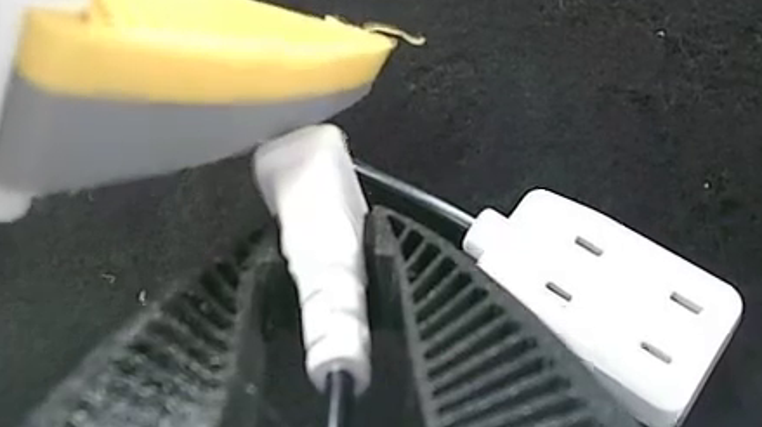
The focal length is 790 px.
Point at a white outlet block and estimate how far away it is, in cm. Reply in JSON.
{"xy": [608, 304], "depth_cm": 16.0}
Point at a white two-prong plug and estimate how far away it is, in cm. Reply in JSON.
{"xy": [315, 217], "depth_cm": 11.9}
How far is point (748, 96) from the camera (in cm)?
20.5
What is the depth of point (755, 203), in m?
0.188
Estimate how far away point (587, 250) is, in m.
0.168
